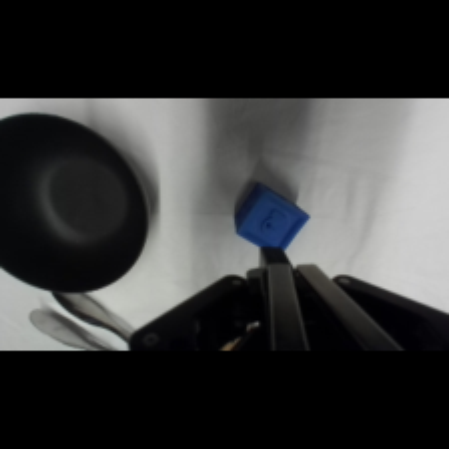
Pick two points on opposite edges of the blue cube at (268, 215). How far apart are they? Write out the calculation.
Physical size ≈ 5.6 cm
Edges: (252, 241), (282, 196)
Size in the image = √((282 - 252)² + (241 - 196)²) = 54 px
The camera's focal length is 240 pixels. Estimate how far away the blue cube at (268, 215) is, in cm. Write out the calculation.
Depth = focal length × physical size / size in the image = 240 × 5.6 / 54 = 24.9 cm
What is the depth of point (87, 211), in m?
0.290
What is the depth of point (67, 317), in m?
0.335
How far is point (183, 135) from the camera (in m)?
0.268
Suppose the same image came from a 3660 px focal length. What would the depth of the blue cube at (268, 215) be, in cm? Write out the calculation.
Depth = focal length × physical size / size in the image = 3660 × 5.6 / 54 = 379.6 cm
